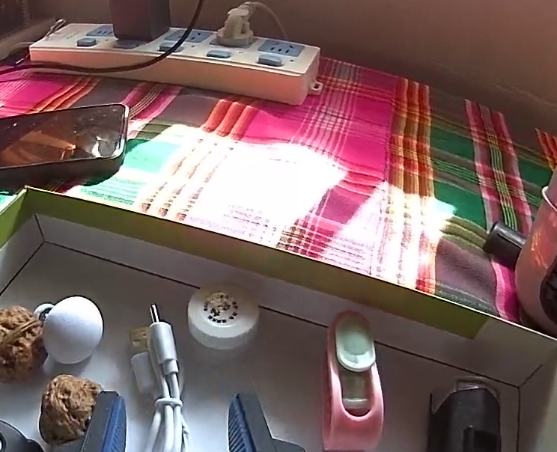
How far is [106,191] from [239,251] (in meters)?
0.106

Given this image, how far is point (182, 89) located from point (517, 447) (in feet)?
1.050

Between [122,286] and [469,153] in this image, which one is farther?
[469,153]

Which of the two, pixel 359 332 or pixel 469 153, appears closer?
pixel 359 332

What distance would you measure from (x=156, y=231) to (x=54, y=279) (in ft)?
0.185

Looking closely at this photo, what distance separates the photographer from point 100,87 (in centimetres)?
34.8

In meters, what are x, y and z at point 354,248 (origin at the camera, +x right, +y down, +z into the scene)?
(0.038, 0.010, 0.227)

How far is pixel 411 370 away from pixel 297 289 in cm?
5.8

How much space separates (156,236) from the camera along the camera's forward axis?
0.599ft

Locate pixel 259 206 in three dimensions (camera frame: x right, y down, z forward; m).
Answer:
(-0.010, -0.010, 0.240)

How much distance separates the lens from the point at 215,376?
0.543ft

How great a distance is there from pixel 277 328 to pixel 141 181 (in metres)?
0.120

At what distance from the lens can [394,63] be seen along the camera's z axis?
17.79 inches

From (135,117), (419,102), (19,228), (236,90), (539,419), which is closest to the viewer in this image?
(539,419)

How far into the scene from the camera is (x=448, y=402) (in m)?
0.149

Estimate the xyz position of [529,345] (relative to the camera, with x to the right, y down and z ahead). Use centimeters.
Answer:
(10.2, 4.2, 15.9)

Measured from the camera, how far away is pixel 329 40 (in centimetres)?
46.1

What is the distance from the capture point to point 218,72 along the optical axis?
338 mm

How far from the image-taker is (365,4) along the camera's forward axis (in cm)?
42.8

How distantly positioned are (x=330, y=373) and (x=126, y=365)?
78mm

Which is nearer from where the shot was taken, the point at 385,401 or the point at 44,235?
the point at 385,401

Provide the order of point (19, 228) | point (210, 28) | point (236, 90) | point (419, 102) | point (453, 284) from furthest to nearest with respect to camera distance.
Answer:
point (210, 28) → point (419, 102) → point (236, 90) → point (453, 284) → point (19, 228)

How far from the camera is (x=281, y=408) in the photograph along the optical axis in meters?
0.159
